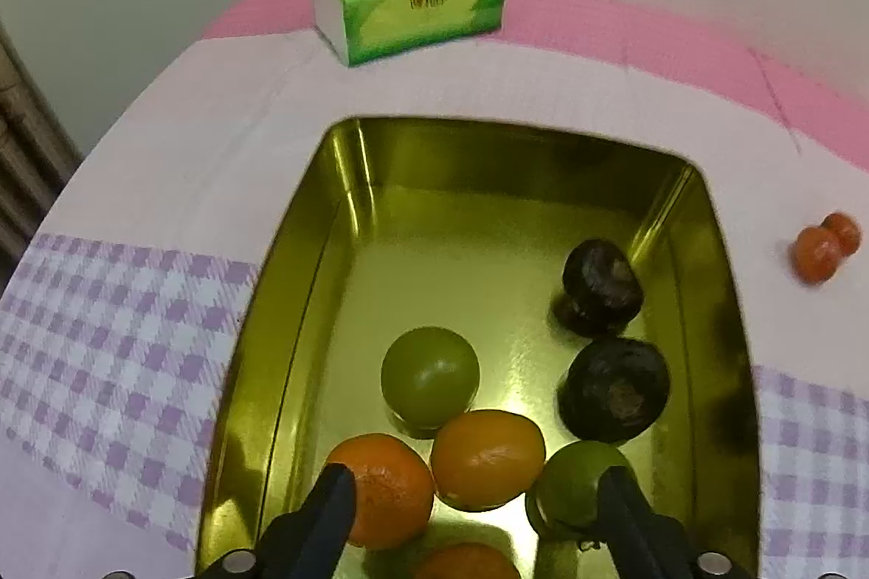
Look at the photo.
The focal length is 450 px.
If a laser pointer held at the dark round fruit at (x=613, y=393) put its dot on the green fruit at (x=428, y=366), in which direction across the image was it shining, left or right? left
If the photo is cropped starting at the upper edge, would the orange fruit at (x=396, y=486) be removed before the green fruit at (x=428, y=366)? no
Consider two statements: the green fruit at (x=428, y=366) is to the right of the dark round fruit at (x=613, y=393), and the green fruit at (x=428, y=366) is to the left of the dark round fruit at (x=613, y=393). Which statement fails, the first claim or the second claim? the first claim
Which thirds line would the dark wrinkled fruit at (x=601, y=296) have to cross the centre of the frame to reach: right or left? left
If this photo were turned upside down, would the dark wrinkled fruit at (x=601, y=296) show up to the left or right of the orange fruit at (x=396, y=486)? left
